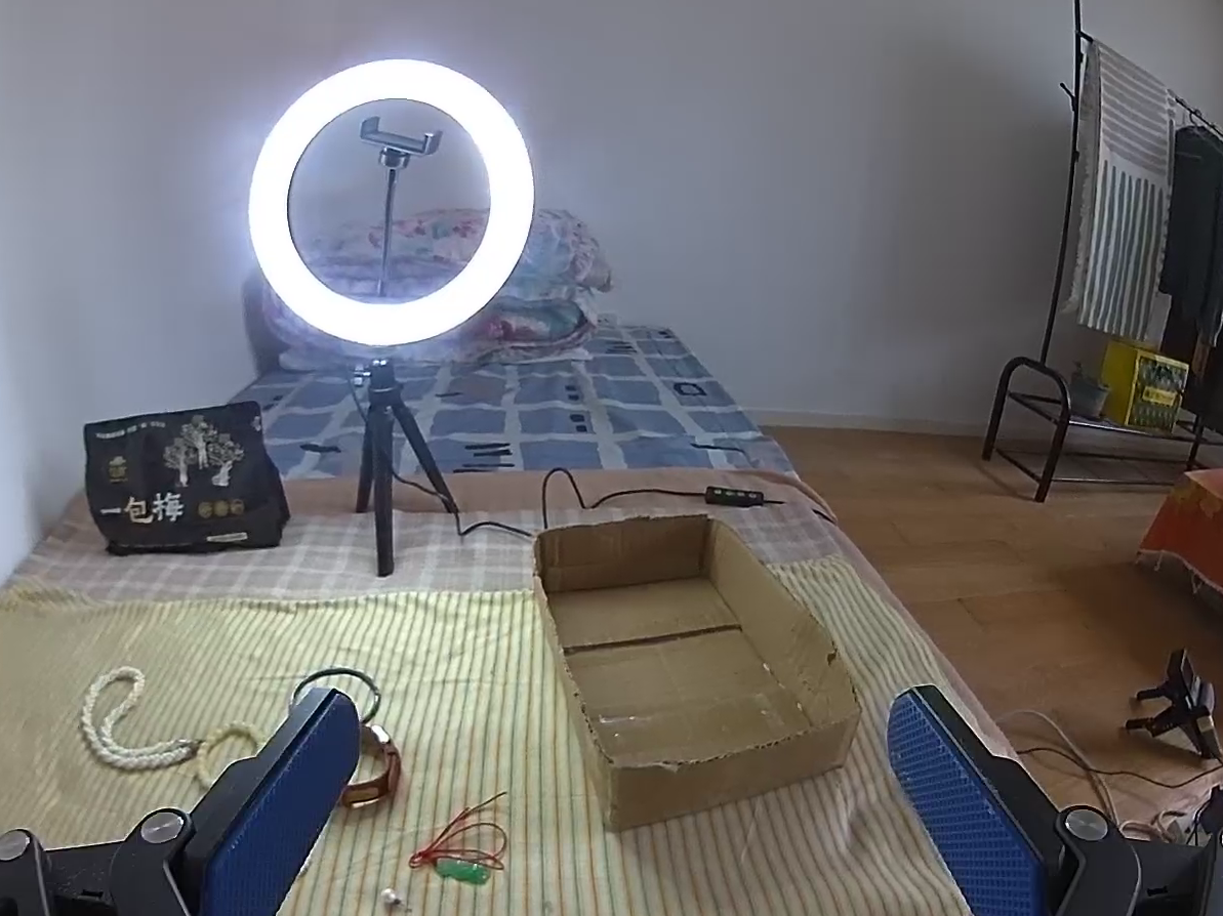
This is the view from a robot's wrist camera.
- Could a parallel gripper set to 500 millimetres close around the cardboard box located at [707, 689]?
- Yep.
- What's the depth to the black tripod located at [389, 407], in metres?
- 0.576 metres.
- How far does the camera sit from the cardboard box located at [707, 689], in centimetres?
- 44.7 centimetres.
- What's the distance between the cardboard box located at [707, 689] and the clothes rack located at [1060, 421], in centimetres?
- 165.0 centimetres.
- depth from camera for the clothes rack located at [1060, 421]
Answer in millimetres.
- 1506 millimetres.
